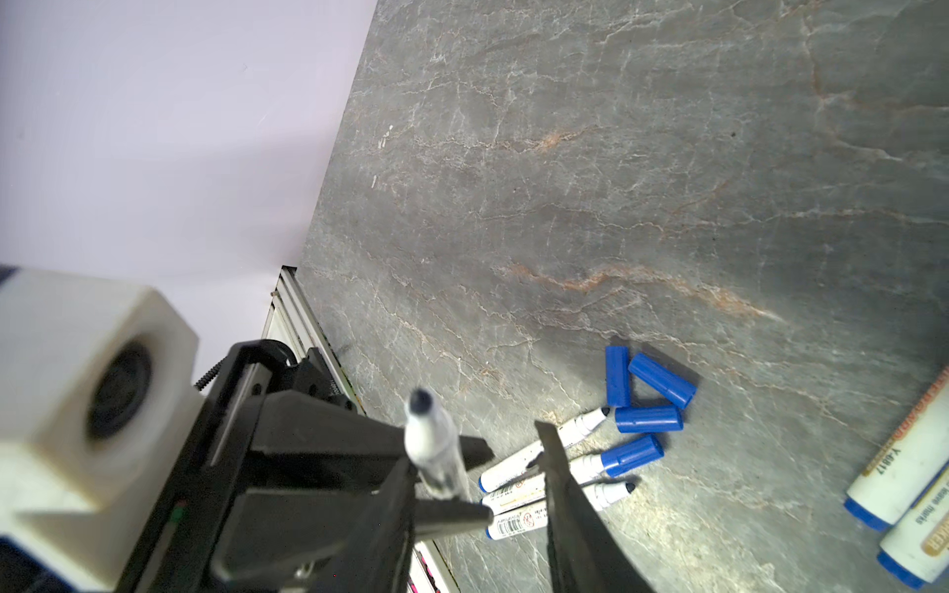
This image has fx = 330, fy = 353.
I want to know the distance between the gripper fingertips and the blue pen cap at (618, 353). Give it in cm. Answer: ~14.1 cm.
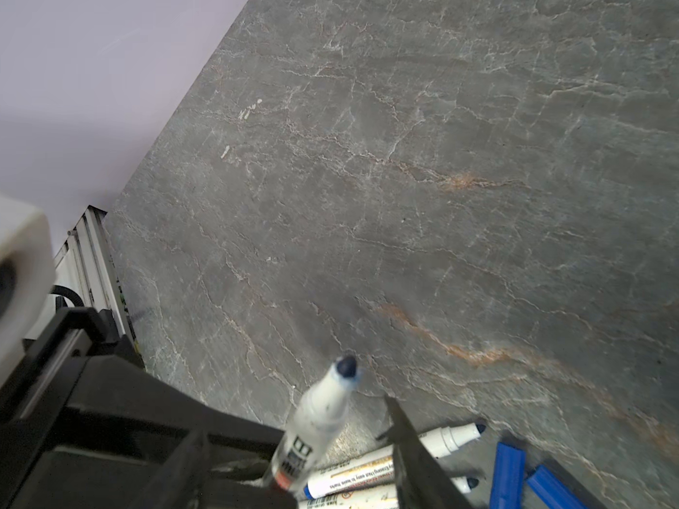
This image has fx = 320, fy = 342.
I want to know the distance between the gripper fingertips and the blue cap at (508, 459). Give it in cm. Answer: ~14.3 cm.
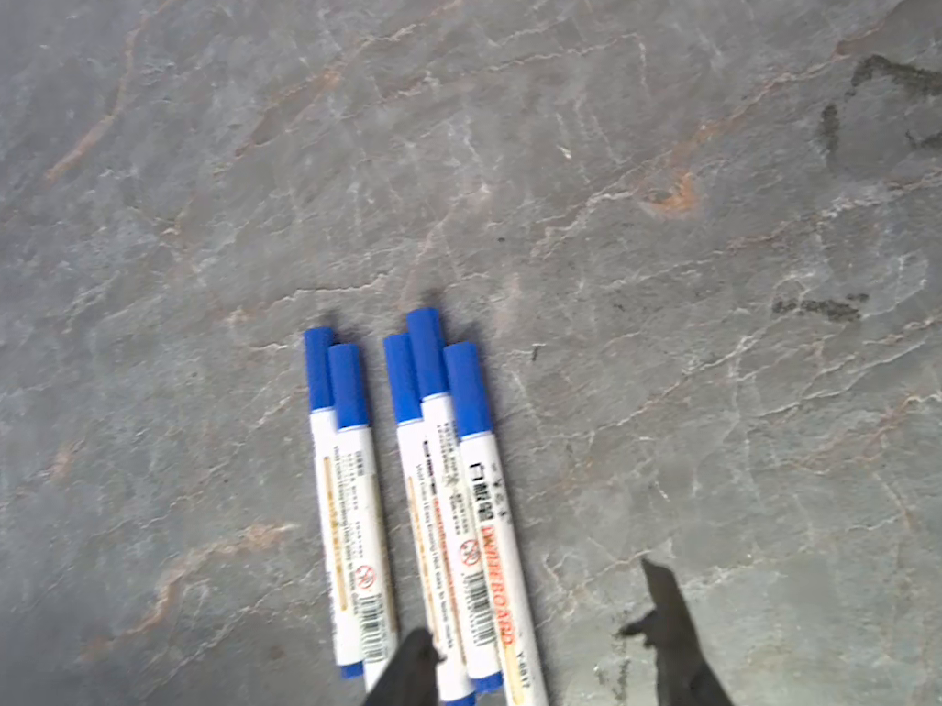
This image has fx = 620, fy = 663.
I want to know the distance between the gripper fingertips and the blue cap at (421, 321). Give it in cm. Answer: ~17.1 cm.
